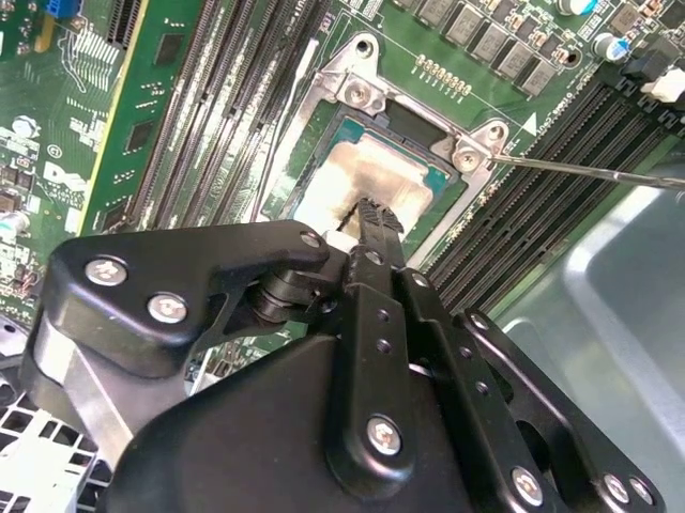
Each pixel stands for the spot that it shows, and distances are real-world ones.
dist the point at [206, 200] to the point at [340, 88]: 3 in.
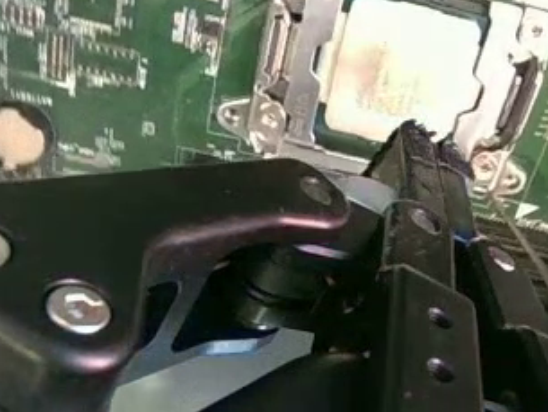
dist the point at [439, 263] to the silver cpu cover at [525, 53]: 5 in.
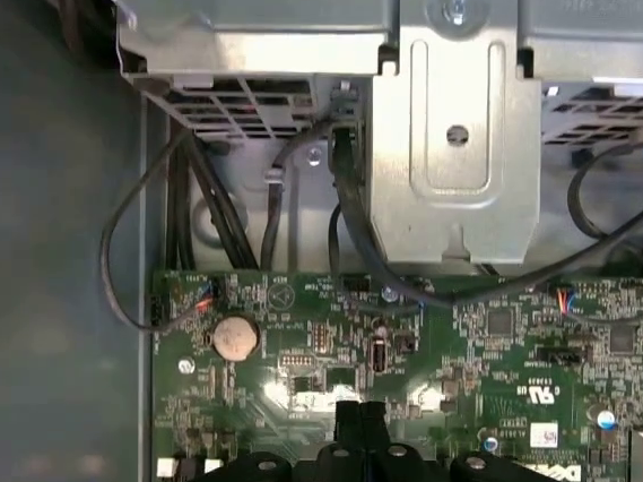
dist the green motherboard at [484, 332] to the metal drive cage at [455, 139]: 4 in.
